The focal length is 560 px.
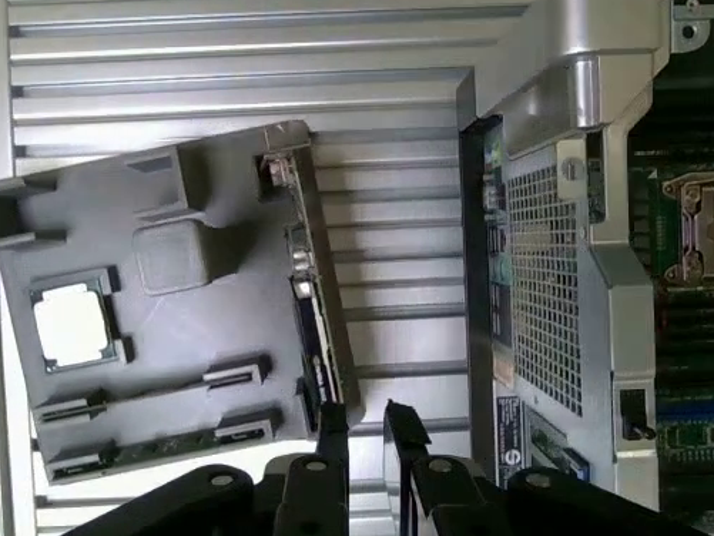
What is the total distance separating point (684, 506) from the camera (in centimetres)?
38.1

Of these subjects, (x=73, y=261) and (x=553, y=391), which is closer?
(x=553, y=391)

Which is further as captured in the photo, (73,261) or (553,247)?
(73,261)

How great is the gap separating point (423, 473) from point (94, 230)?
12.53 inches

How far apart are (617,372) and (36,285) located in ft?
1.110

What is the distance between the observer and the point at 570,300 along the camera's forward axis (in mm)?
251

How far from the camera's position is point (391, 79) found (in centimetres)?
37.6

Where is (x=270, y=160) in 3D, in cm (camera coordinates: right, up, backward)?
(-4.8, 6.0, -30.7)

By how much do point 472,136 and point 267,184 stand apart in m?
0.136

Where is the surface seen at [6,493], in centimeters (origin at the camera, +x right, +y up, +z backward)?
(-24.3, -15.7, -37.5)

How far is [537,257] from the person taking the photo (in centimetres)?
28.8

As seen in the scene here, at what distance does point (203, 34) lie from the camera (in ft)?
1.209

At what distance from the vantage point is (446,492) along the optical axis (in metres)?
0.103

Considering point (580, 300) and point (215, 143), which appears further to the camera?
point (215, 143)

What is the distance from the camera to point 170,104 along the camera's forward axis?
0.369 m

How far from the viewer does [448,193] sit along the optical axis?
1.249ft

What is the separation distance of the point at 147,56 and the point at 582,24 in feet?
0.912

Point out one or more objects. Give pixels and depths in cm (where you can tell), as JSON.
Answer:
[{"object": "ram stick", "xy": [308, 284], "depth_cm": 30.2}, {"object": "grey holder", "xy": [200, 215]}, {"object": "square silver processor", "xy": [74, 327], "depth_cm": 34.9}]
